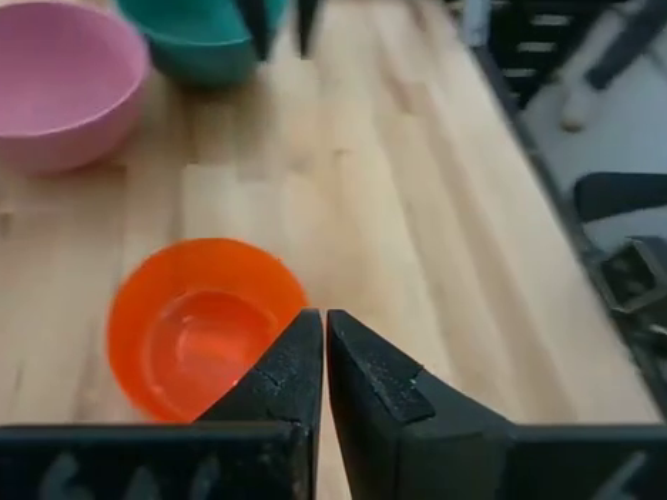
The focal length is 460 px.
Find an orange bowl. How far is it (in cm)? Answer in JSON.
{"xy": [210, 299], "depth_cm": 31.6}
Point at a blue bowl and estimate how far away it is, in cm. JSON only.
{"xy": [187, 20], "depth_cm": 45.1}
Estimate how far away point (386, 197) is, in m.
0.39
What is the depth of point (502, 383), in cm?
31.2
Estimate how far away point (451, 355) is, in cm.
31.9
